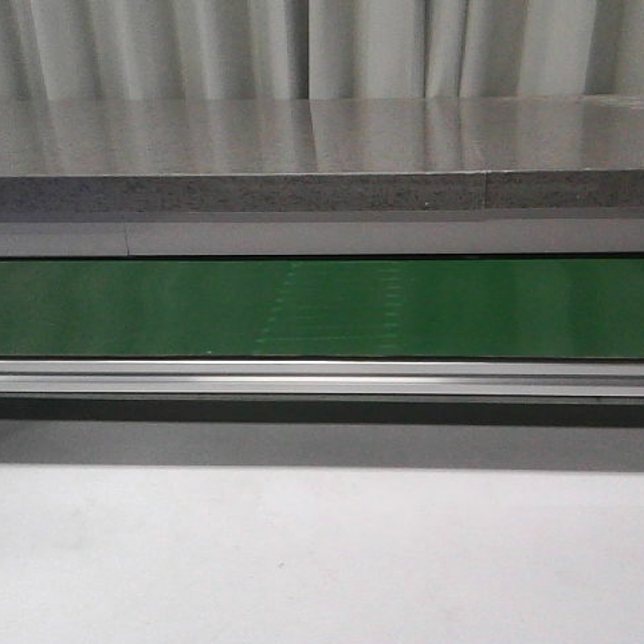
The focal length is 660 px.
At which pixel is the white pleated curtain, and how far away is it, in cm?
(4, 50), 127.0 cm
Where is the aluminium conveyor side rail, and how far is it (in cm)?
(291, 379), 36.7 cm
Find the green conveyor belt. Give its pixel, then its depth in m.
(639, 309), 0.404 m
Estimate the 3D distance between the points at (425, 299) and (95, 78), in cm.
117.0
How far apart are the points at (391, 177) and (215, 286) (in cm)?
26.1
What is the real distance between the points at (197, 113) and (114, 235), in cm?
67.9
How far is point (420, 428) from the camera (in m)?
0.412
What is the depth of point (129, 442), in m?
0.406
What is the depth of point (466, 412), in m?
0.426
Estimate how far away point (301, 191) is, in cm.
65.5
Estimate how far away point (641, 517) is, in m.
0.337
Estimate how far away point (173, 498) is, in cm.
35.7
